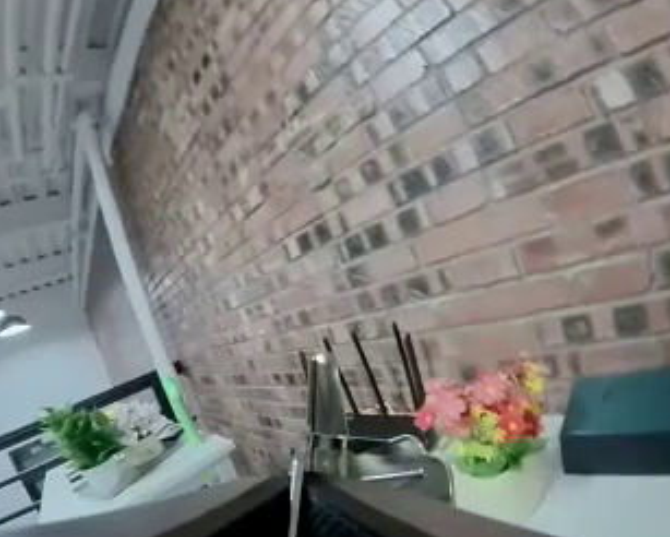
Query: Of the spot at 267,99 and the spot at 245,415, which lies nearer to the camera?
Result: The spot at 267,99.
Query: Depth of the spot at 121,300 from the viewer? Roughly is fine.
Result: ~2.5 m.
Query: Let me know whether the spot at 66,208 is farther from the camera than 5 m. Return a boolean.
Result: False
